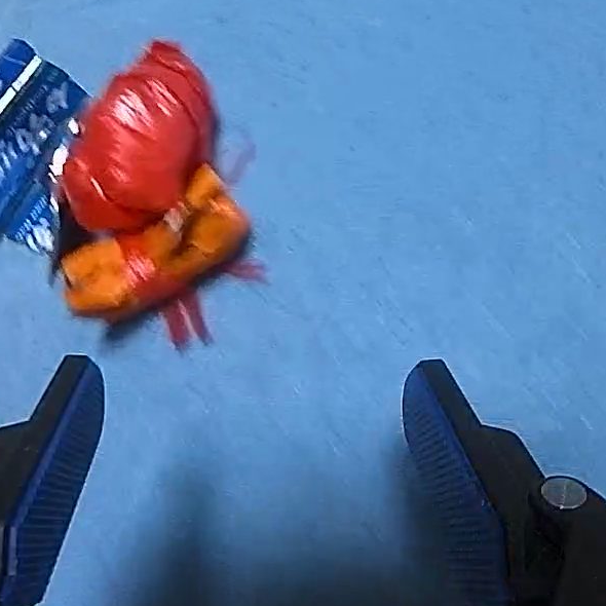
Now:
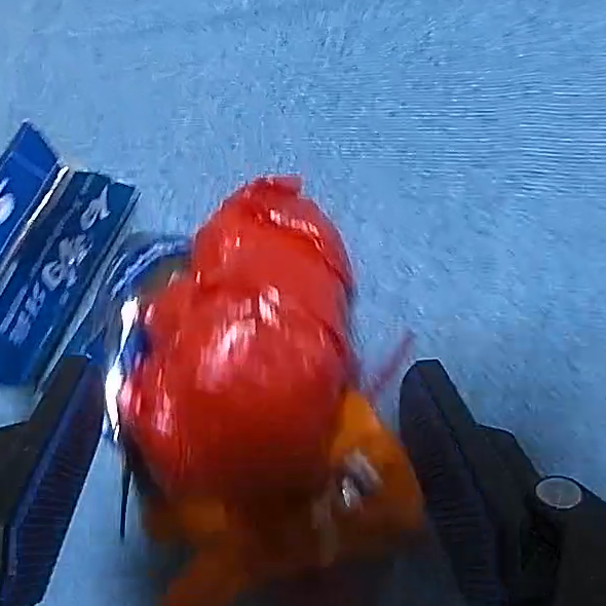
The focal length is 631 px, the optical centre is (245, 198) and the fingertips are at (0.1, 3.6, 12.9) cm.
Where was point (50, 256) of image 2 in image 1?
[22, 123]
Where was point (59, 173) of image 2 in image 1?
[35, 63]
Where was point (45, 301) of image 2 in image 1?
[16, 159]
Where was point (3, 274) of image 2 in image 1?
out of view
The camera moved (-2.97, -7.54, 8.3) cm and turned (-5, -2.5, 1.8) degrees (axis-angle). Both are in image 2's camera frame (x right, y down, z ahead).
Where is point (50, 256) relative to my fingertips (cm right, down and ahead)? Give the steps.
In image 1: (22, 123)
Lens distortion: small
With the camera's turn undone = (22, 123) rotated by (5, 2.5, -1.8) degrees = (47, 75)
Parallax in y = 75 − 256 = -181 px
Pixels from centre = 75 − 198 = -123 px
Depth = (focal length × move down − pixels from centre × move ahead) ÷ parallax = (631 × (-7.54) − (-123) × 8.3) ÷ (-181) = (-4757.74 − (-1020.9)) ÷ (-181) = -3736.84 ÷ (-181) = 20.6 cm
Right of the camera ≈ -6.6 cm
Down from the camera ≈ 1.9 cm
Offset = (right, down, depth) − fingertips = (-6.6, 1.9, 20.6) − (0.1, 3.6, 12.9) = (-6.7, -1.7, 7.7) cm
Would the fingertips close on that exact spot? no
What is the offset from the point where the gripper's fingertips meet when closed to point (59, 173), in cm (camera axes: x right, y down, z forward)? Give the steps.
In image 1: (35, 63)
Lens distortion: noticeable, but triangulation still works here
With the camera's turn undone = (35, 63) rotated by (5, 2.5, -1.8) degrees = (56, 13)
Parallax in y = 13 − 173 = -160 px
Pixels from centre = 13 − 198 = -185 px
Depth = (focal length × move down − pixels from centre × move ahead) ÷ parallax = (631 × (-7.54) − (-185) × 8.3) ÷ (-160) = (-4757.74 − (-1535.5)) ÷ (-160) = -3222.24 ÷ (-160) = 20.1 cm
Right of the camera ≈ -6.1 cm
Down from the camera ≈ -0.9 cm
Offset = (right, down, depth) − fingertips = (-6.1, -0.9, 20.1) − (0.1, 3.6, 12.9) = (-6.2, -4.5, 7.2) cm
Would the fingertips close on that exact spot? no
